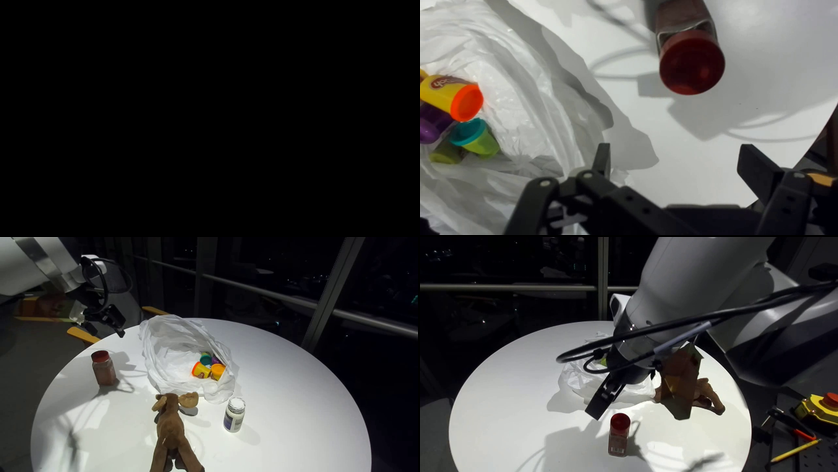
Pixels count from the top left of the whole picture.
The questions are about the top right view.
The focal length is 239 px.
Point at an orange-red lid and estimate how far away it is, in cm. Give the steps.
Position in the image: (465, 102)
Edges: (452, 117), (479, 90)
Apparent span = √((479 − 452)² + (117 − 90)²) = 38 px
True span ≈ 4.7 cm
Depth = focal length × true span / apparent span = 239 × 4.7 / 38 = 29.6 cm
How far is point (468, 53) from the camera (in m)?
0.286
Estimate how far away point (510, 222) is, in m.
0.085
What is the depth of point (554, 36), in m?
0.273
